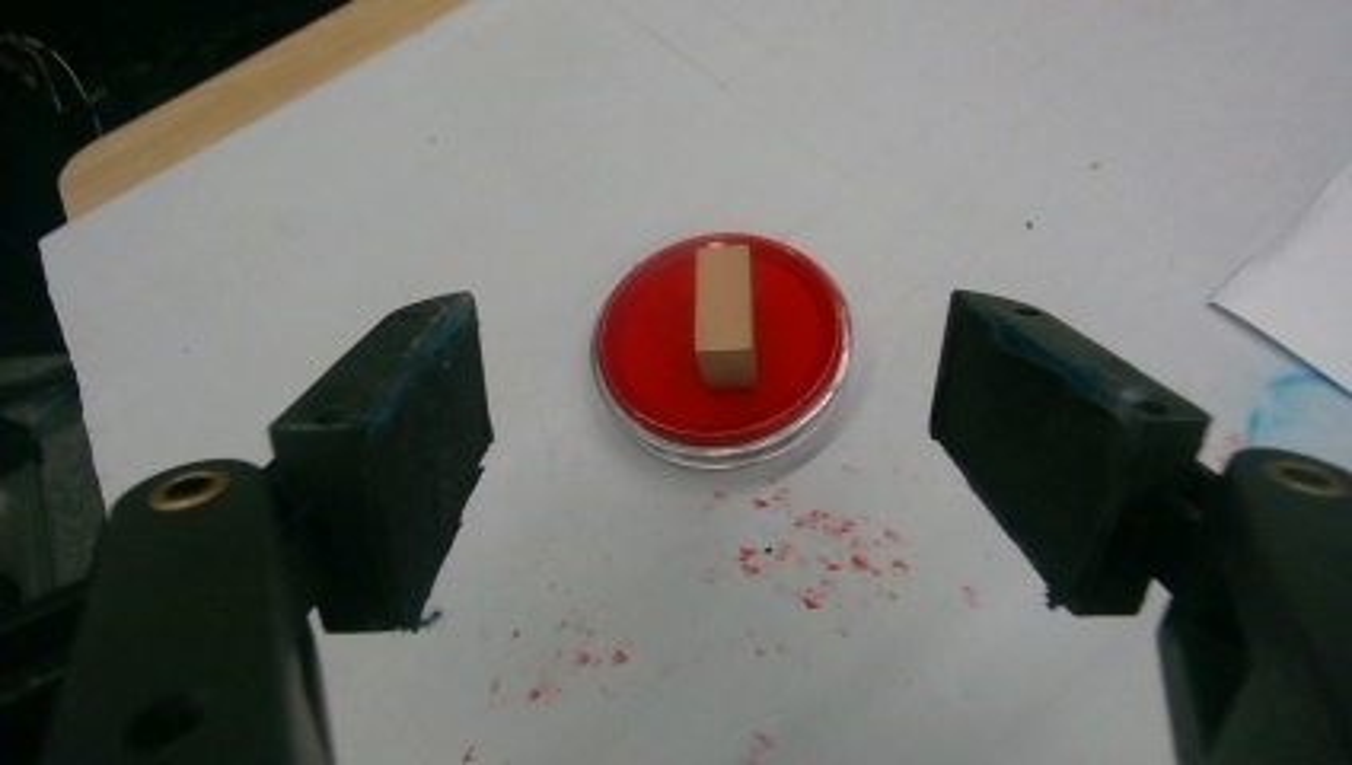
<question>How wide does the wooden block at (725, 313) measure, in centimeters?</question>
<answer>1.5 centimeters</answer>
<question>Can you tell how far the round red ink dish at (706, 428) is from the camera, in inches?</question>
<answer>7.8 inches</answer>
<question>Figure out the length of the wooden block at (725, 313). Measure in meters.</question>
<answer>0.040 meters</answer>
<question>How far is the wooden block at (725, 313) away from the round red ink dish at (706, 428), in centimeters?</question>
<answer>3.3 centimeters</answer>
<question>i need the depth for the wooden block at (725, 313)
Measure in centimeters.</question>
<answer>18.8 centimeters</answer>
